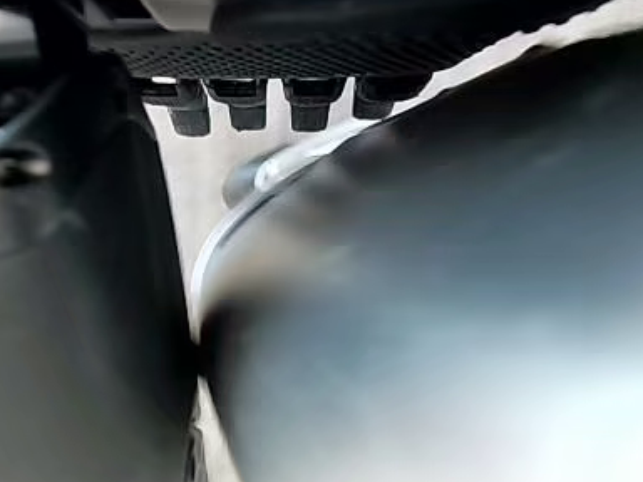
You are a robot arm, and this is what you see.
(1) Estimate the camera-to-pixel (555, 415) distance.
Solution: About 4.4 centimetres from the camera.
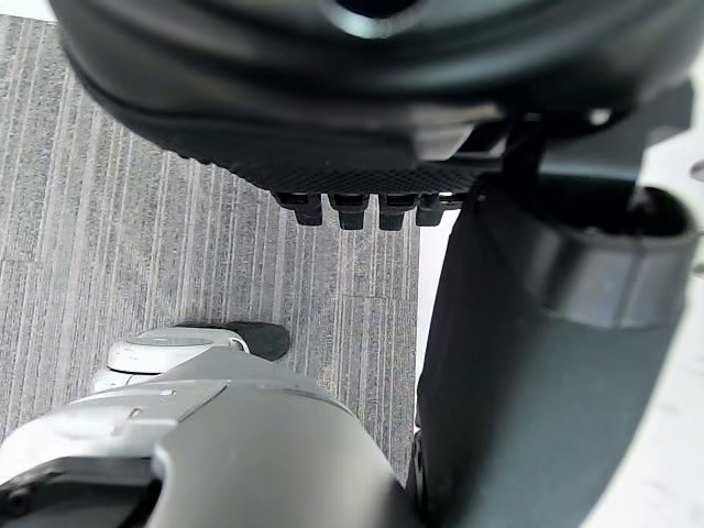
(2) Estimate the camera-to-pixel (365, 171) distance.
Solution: About 6.5 centimetres from the camera.
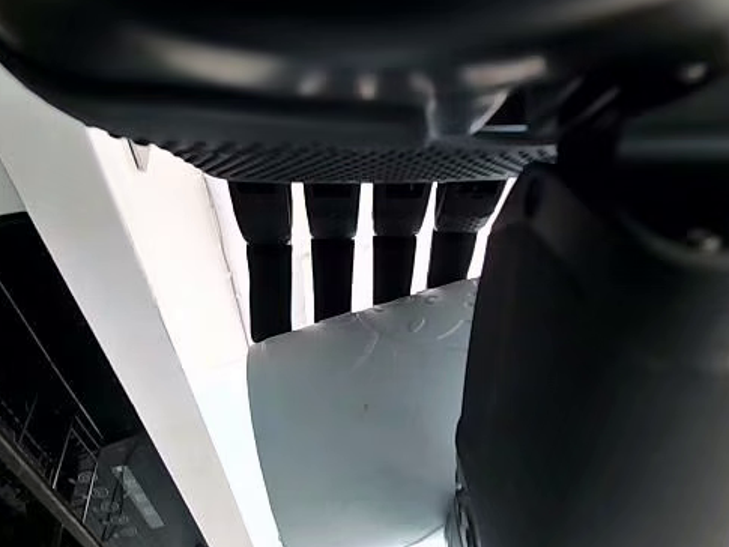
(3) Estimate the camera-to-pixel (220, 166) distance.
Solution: About 7.7 centimetres from the camera.
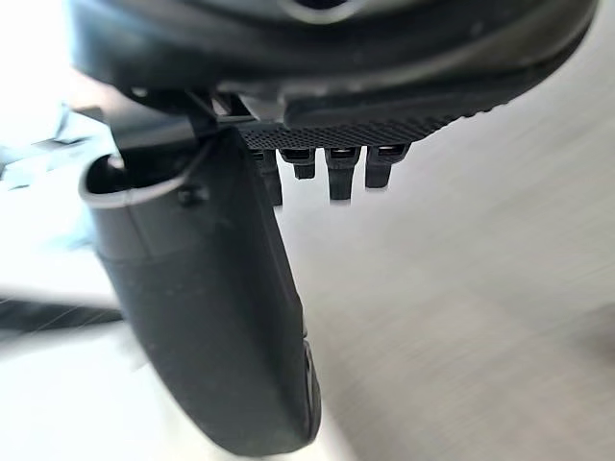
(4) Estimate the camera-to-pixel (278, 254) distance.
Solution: About 6.8 centimetres from the camera.
